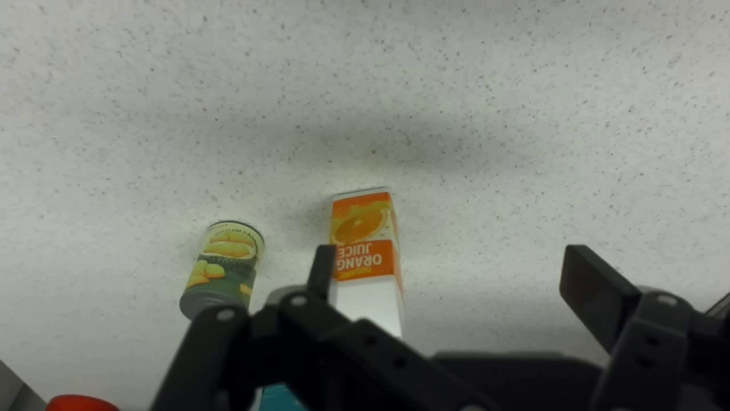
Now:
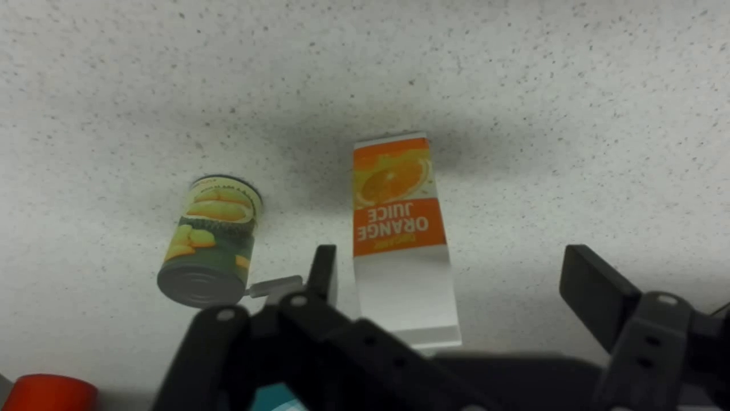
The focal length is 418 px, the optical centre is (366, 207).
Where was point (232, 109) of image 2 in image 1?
[240, 172]
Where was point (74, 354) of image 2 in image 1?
[102, 376]
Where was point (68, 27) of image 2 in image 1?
[124, 118]
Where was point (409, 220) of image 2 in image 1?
[368, 257]
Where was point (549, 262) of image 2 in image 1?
[510, 293]
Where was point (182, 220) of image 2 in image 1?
[200, 257]
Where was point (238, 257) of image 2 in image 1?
[242, 285]
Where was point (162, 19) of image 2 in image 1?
[190, 112]
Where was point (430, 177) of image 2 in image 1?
[387, 223]
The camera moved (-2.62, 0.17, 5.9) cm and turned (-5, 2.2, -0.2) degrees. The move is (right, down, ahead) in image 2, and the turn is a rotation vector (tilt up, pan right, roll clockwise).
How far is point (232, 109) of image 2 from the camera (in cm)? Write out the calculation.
Match in image 1: (240, 172)
Lens distortion: small
Corrected for the turn = (240, 172) rotated by (5, -2.2, 0.2) degrees = (221, 134)
Parallax in y = 134 - 109 = 25 px
Pixels from centre = 134 - 207 = -73 px
Depth = (focal length * move down - pixels from centre * move ahead) / parallax = (418 * 0.17 - (-73) * 5.9) / 25 = (71.06 - (-430.7)) / 25 = 501.76 / 25 = 20.1 cm
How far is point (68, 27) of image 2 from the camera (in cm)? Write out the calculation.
Match in image 1: (124, 118)
Lens distortion: small
Corrected for the turn = (124, 118) rotated by (5, -2.2, 0.2) degrees = (96, 75)
Parallax in y = 75 - 27 = 48 px
Pixels from centre = 75 - 207 = -132 px
Depth = (focal length * move down - pixels from centre * move ahead) / parallax = (418 * 0.17 - (-132) * 5.9) / 48 = (71.06 - (-778.8)) / 48 = 849.86 / 48 = 17.7 cm
